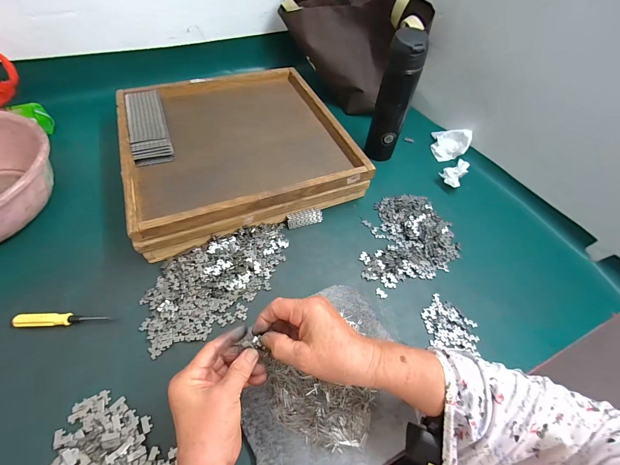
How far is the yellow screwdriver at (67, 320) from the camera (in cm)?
37.7
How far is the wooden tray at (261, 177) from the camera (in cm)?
56.3
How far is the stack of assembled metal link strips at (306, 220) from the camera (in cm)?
50.5
